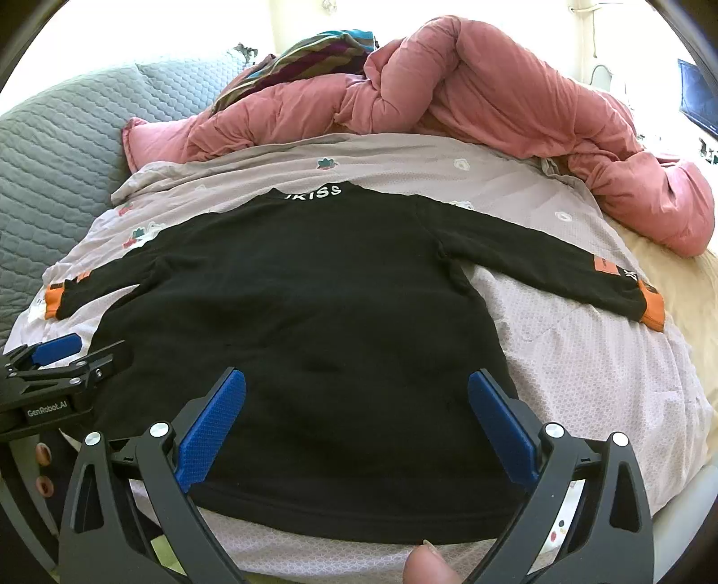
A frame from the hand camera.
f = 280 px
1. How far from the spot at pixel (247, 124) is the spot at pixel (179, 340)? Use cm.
59 centimeters
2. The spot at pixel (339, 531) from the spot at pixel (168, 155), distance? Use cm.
96 centimeters
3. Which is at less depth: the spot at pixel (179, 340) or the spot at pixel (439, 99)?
the spot at pixel (179, 340)
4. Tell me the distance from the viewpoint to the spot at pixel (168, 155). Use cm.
63 centimeters
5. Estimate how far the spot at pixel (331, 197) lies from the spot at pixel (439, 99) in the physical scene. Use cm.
45 centimeters
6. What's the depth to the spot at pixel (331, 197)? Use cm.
42 centimeters
